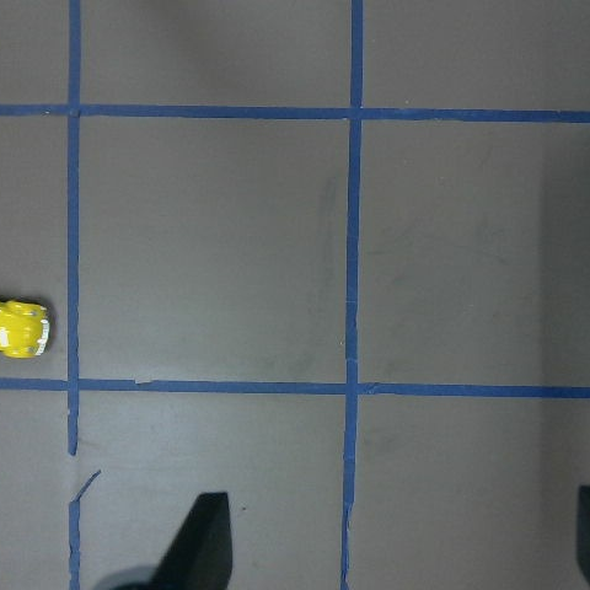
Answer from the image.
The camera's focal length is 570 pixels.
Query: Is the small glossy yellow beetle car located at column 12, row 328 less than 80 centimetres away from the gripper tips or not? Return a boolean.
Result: true
